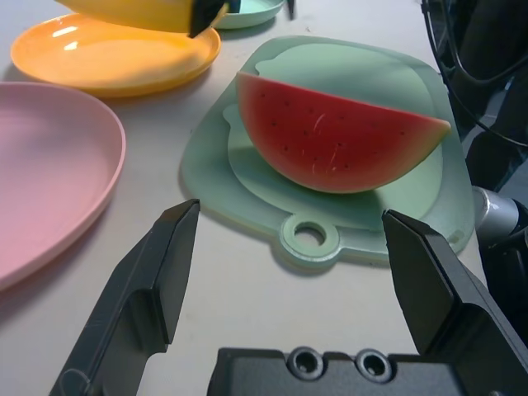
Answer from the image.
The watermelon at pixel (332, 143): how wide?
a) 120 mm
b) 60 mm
b)
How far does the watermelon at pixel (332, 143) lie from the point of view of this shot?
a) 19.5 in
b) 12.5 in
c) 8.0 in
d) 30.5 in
c)
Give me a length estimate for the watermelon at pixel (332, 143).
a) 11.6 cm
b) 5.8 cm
a)
